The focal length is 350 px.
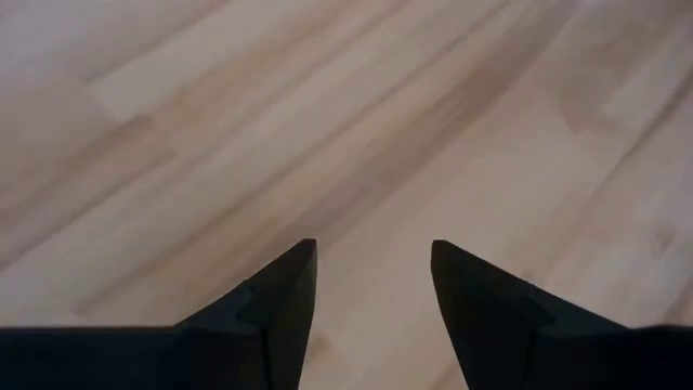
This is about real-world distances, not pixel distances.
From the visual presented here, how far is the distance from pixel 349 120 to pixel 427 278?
111 mm

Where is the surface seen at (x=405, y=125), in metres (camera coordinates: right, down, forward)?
(0.036, -0.047, 0.224)

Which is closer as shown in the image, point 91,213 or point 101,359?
point 101,359

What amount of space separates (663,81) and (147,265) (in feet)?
1.41

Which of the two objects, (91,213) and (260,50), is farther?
(260,50)

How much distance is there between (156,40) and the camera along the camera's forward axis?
0.584 ft

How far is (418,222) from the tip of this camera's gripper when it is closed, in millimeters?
120

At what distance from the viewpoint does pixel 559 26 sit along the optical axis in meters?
0.27

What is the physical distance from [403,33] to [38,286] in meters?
0.24

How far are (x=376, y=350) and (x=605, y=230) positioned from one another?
214 millimetres

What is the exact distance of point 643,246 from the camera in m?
0.29

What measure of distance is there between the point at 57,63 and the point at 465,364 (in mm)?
211

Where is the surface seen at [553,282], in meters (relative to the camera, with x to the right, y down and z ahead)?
(0.153, 0.063, 0.260)

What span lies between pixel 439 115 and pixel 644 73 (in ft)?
0.72

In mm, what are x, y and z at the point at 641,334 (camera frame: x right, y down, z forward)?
(35, 16, 41)

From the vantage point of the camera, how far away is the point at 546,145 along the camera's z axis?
263mm

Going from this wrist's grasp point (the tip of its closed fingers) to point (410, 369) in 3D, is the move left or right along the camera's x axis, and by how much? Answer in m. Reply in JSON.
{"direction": "right", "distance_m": 0.029}

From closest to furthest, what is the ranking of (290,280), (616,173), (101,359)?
(101,359) → (290,280) → (616,173)

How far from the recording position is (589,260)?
273 mm

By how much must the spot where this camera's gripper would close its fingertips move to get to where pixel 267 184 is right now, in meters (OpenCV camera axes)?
(-0.055, -0.027, 0.084)

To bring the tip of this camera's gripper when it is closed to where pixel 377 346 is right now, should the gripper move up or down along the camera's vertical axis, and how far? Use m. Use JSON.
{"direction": "down", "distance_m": 0.070}

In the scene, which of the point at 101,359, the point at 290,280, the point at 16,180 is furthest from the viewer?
the point at 16,180

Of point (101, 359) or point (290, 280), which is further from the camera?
point (290, 280)

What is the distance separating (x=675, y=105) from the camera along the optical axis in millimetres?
316

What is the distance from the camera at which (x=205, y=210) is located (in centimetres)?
18.3

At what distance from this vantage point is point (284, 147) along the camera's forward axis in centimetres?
19.8

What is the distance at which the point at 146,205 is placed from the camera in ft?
0.57
